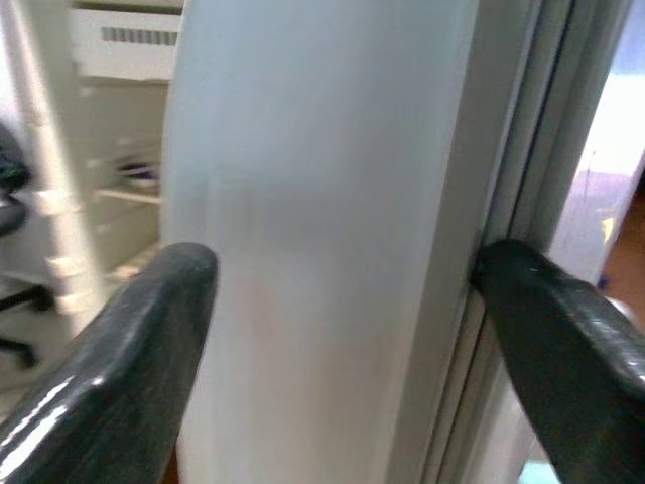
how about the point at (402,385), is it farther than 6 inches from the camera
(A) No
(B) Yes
(A)
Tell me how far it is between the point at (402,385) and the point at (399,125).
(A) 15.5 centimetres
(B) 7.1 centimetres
(B)
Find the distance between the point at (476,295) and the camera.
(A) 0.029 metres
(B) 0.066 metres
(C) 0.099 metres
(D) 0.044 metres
(C)
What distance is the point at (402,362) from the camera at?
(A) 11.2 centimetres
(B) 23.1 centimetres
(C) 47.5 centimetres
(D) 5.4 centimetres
(A)
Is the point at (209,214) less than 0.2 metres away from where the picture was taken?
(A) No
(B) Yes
(B)
